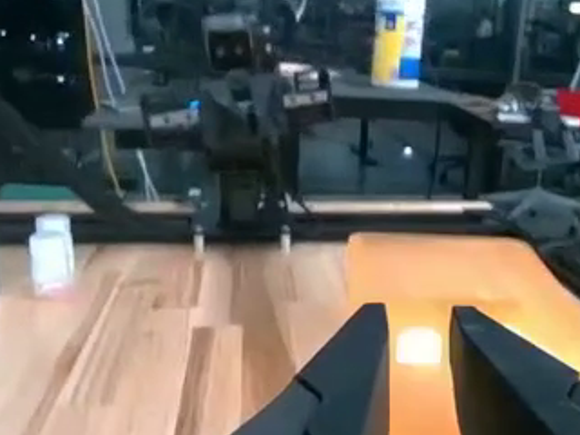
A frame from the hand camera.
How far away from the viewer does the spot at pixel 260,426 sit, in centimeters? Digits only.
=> 6.4
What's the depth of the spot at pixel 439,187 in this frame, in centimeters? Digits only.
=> 330.9
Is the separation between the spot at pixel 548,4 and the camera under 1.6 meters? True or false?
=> False
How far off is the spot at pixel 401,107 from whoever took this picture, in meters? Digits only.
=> 1.309
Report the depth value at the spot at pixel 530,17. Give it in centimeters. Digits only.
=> 353.5
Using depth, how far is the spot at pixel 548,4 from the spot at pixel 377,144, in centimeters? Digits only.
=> 143.5
